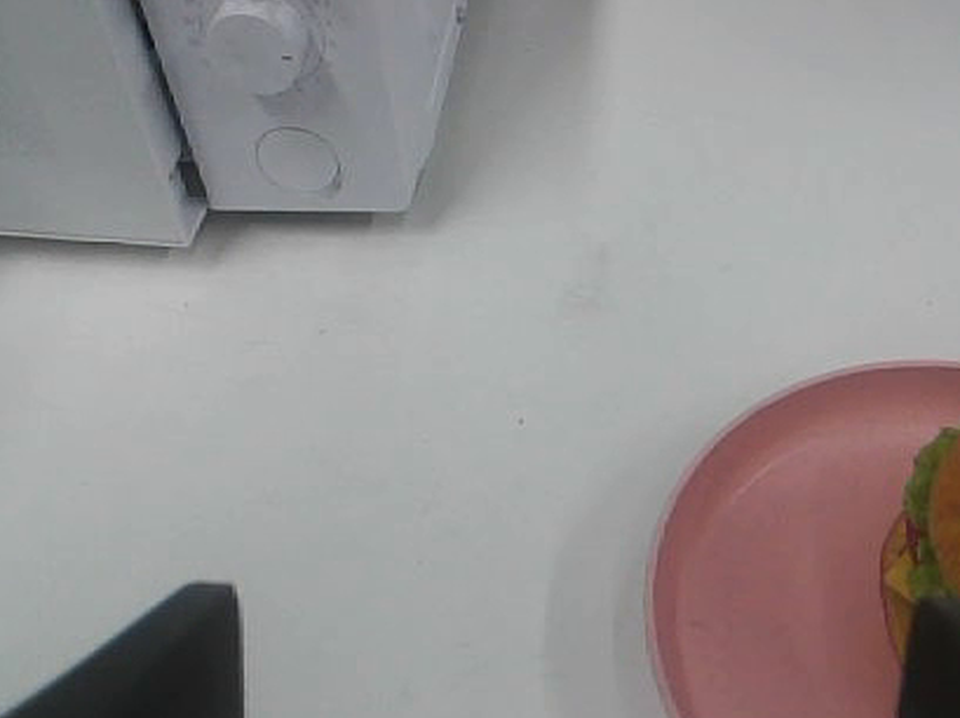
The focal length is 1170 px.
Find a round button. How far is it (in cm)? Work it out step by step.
Pixel: (296, 158)
Edge pixels: (259, 159), (336, 159)
Apparent size = 336 − 259 = 77 px
True size ≈ 3.3 cm
Depth = focal length × true size / apparent size = 1170 × 3.3 / 77 = 50.1 cm
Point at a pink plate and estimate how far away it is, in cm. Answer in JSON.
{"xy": [778, 674], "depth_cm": 38.1}
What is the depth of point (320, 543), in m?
0.429
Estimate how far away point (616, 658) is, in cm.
39.2
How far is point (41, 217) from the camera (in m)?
0.535
